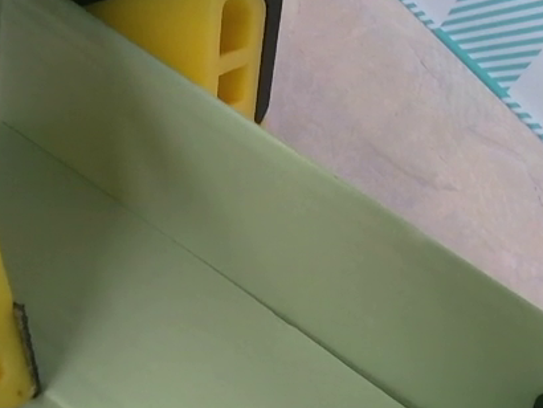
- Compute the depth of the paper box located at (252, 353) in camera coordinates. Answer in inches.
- Somewhere near 3.7in.
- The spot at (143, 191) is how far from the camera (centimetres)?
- It's roughly 10.5cm from the lens.
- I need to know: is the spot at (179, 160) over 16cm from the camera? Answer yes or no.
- no
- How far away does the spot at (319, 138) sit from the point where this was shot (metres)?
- That's 0.314m.
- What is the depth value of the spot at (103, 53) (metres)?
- 0.097m.
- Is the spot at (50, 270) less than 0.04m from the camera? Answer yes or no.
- no
